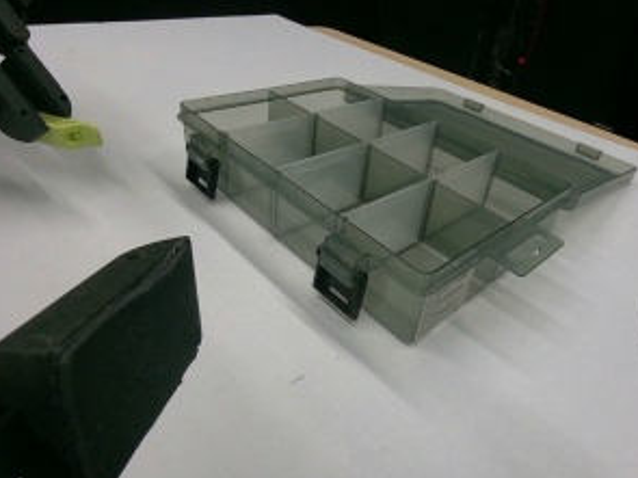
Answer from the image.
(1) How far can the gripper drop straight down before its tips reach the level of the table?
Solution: About 0.08 m
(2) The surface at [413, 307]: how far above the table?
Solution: About 0.02 m
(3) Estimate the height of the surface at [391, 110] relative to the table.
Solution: About 0.04 m
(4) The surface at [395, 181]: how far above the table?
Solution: About 0.03 m
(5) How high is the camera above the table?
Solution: About 0.15 m
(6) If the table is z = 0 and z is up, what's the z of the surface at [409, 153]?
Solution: About 0.03 m
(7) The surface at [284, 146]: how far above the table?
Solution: About 0.03 m
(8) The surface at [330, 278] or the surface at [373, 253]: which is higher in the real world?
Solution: The surface at [373, 253]
